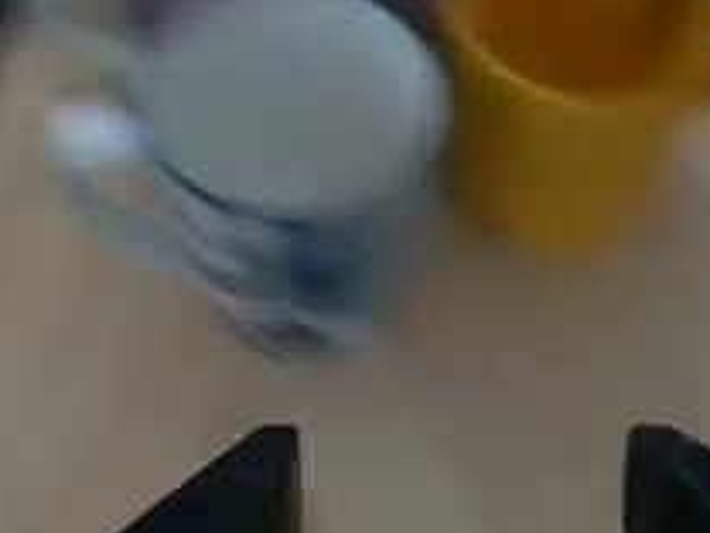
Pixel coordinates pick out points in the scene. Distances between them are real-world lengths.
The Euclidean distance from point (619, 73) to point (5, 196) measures 34.1 cm.
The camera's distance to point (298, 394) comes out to 38.0 cm.
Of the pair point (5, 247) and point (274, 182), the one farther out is point (5, 247).
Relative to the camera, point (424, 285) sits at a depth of 40.5 cm.
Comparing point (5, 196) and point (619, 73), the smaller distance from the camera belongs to point (619, 73).
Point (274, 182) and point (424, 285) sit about 12.2 cm from each other.
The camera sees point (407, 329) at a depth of 39.6 cm.
